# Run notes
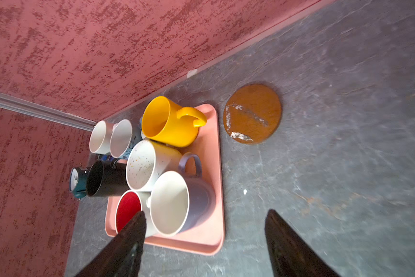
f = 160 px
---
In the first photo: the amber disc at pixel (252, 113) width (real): 10.8 centimeters
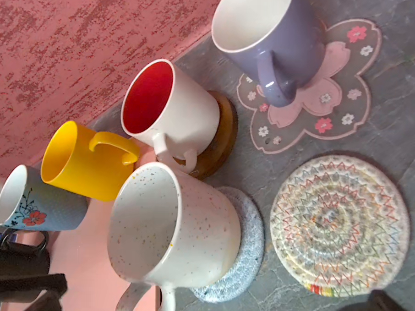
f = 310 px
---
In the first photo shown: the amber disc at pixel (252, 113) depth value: 29.9 centimeters
